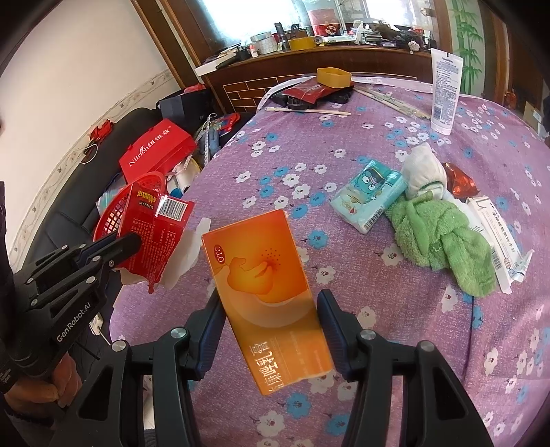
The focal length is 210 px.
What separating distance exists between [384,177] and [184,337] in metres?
0.221

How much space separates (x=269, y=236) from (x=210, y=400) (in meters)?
0.172

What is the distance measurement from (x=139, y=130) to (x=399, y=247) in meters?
1.350

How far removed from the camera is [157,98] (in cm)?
113.8

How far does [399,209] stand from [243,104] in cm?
112.9

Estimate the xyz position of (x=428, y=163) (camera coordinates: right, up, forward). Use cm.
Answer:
(15.5, 7.4, 15.7)

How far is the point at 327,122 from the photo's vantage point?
34.3cm

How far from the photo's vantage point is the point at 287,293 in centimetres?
10.5

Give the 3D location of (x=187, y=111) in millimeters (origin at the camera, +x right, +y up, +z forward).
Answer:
(-458, 692, 943)

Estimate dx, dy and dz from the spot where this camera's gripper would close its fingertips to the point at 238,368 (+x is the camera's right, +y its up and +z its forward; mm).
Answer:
(-32, -86, 39)

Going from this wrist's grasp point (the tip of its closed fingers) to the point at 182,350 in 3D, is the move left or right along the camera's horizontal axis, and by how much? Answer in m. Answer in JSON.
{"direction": "left", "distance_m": 0.035}

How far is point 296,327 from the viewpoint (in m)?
0.103

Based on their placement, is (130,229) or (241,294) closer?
(241,294)

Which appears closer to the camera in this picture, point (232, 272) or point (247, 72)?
point (232, 272)

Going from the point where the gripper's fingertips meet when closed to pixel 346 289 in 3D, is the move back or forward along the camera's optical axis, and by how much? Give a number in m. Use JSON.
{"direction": "forward", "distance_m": 0.054}

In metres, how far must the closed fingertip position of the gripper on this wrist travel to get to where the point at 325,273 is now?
0.086

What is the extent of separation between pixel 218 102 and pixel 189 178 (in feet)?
2.204

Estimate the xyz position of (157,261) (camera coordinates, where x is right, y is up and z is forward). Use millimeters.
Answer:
(-103, -22, 171)

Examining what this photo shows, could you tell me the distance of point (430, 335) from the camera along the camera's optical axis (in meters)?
0.131

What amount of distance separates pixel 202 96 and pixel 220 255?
4.094 feet

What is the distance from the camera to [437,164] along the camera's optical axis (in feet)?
0.505

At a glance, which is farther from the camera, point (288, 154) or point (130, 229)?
point (288, 154)

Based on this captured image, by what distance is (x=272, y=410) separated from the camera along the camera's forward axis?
0.137 metres

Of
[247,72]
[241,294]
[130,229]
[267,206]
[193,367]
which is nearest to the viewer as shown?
[193,367]

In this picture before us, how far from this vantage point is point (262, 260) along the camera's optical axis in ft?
0.349

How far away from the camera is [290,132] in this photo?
35.4 cm

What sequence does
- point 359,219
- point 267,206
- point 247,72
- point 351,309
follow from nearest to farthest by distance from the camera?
point 351,309 < point 359,219 < point 267,206 < point 247,72
